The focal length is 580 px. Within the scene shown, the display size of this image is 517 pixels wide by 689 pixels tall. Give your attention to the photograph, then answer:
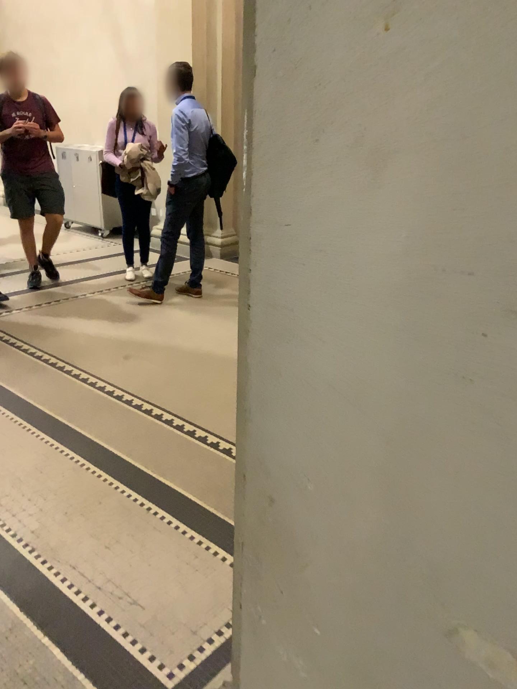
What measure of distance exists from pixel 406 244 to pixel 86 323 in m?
3.89

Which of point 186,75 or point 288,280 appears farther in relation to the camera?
point 186,75

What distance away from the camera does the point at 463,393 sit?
54cm

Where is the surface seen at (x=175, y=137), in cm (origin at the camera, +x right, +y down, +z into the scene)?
(-63, -154, 432)

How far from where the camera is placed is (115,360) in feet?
11.6

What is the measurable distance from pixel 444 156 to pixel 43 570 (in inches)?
75.4

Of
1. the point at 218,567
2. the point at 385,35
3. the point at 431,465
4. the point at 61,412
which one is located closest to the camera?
the point at 385,35

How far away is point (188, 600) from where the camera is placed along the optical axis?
1.82 meters

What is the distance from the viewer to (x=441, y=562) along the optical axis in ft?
1.98

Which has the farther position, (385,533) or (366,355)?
(385,533)

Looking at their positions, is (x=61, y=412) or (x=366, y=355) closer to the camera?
(x=366, y=355)

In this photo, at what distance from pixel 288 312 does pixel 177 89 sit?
407cm

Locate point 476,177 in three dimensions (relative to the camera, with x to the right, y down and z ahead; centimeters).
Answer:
(18, -14, 48)

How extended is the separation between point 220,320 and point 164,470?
1.95 meters

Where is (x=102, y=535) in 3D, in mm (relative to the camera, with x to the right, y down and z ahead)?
(-569, 699, 2086)

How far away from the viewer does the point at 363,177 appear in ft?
1.80

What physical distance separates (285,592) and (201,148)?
398 centimetres

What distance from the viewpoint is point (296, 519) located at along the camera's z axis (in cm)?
73

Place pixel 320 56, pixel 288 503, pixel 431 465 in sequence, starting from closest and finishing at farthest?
pixel 320 56 < pixel 431 465 < pixel 288 503

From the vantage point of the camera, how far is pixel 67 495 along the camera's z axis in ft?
7.55

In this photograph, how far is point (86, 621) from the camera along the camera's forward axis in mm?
1727

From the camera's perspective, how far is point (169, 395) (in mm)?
3115

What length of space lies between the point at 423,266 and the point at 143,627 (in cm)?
158
